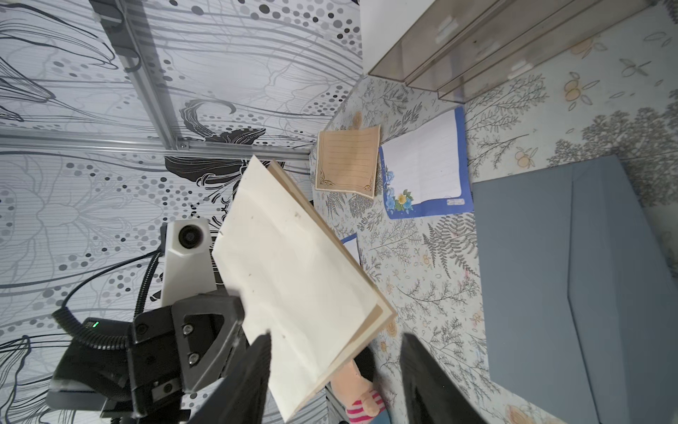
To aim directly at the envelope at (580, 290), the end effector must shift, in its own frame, down.
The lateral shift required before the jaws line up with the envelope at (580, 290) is 21.3 centimetres right.
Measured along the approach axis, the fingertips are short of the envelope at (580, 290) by 9.6 centimetres.
